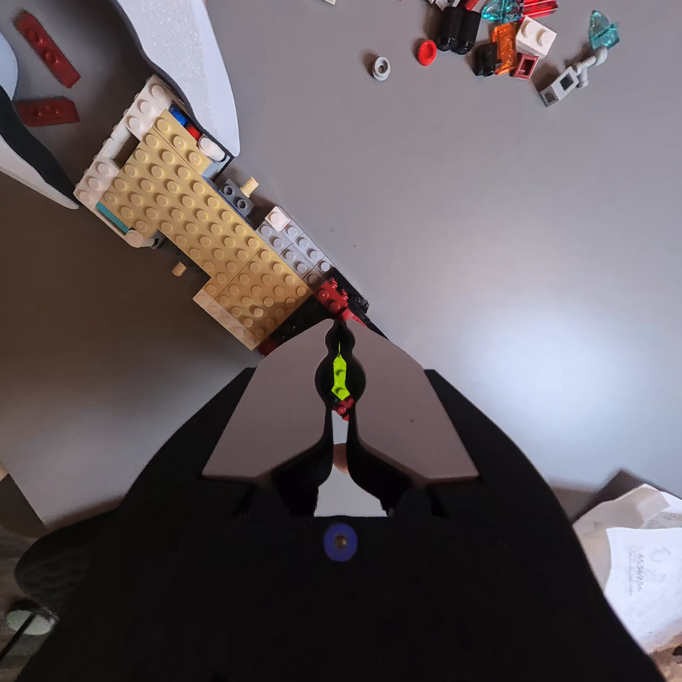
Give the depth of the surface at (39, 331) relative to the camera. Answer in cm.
17.2

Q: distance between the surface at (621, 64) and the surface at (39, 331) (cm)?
33.5

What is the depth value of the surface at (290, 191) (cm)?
14.8

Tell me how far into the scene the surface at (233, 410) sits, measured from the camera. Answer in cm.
8.0

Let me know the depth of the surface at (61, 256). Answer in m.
0.157

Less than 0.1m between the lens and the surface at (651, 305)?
No.

